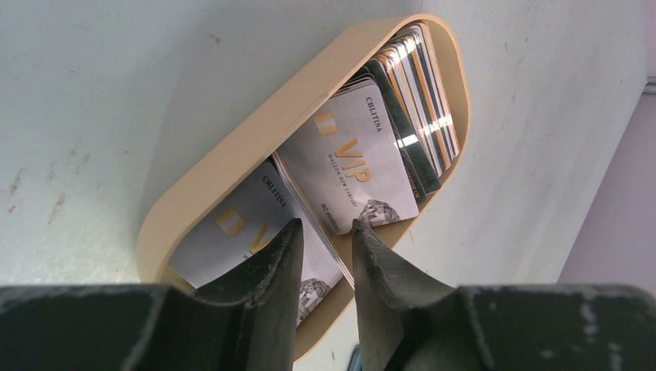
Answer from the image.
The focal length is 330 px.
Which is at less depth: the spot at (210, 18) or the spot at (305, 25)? The spot at (210, 18).
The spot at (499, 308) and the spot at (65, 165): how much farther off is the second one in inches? 3.4in.
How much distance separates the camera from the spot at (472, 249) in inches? 14.2in.
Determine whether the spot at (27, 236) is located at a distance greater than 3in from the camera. Yes.
